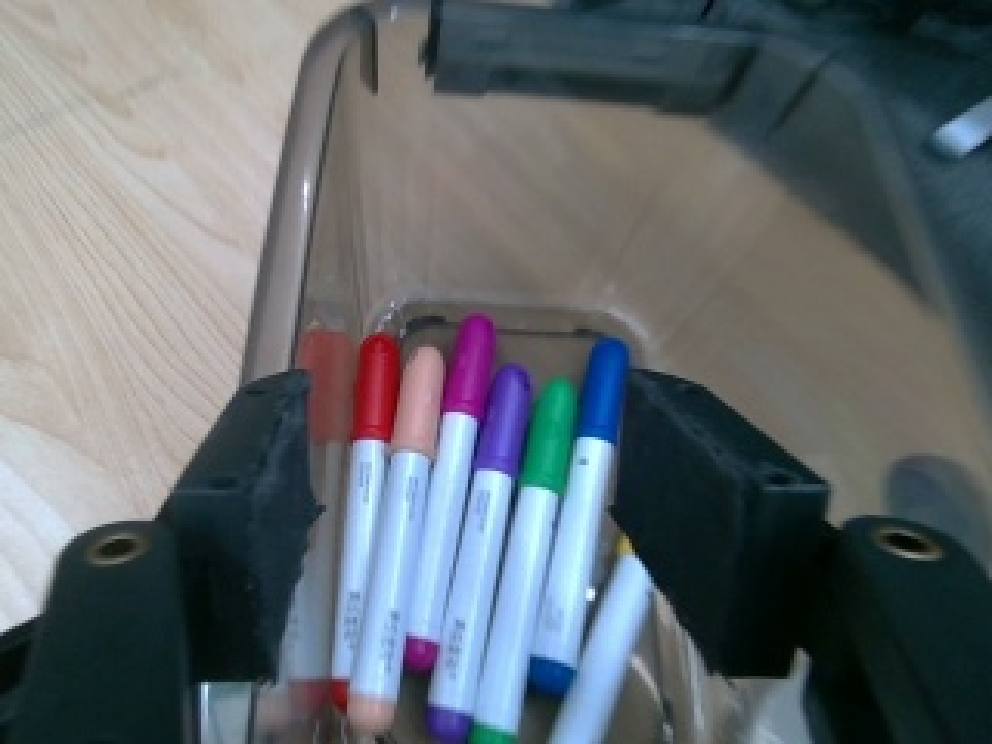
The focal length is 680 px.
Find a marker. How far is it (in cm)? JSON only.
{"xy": [475, 342], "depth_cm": 26.7}
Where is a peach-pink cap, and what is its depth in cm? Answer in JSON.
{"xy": [426, 367], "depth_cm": 25.8}
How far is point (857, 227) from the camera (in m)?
0.183
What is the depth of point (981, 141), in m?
1.275
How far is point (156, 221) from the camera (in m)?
0.307
